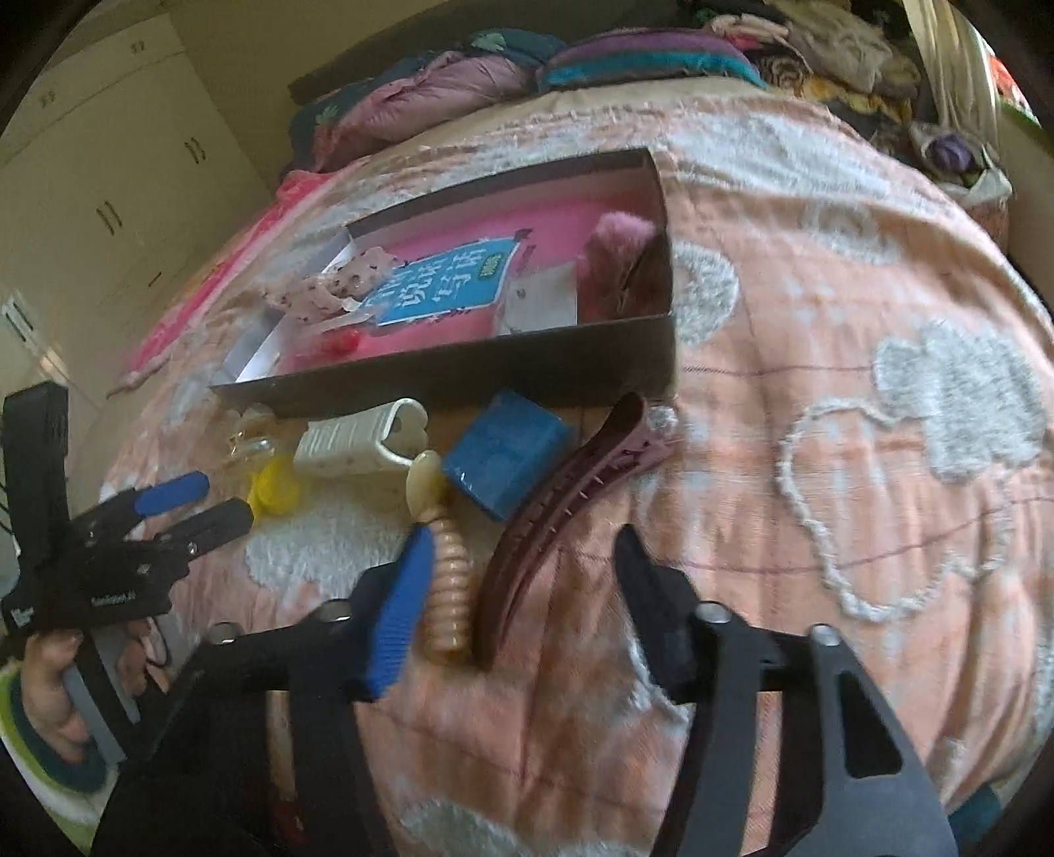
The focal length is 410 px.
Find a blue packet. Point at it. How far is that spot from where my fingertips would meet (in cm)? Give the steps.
Where the fingertips would meet: at (528, 544), depth ≈ 12.9 cm
Blue packet: at (507, 454), depth ≈ 14.1 cm
Ahead = object depth - fingertip depth = 14.1 - 12.9 = 1.2 cm
Right of the fingertips ≈ -0.7 cm
Down from the fingertips ≈ -2.9 cm
Distance = √(ahead² + right² + down²) = √(1.2² + (-0.7)² + (-2.9)²) = 3.2 cm
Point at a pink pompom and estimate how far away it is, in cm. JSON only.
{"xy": [616, 254], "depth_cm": 16.6}
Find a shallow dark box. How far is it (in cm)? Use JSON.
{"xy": [460, 379], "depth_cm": 16.1}
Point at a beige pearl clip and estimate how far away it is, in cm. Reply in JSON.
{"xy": [448, 581], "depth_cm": 13.3}
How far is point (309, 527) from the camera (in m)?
0.179
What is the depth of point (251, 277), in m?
0.540
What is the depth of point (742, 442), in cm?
13.3
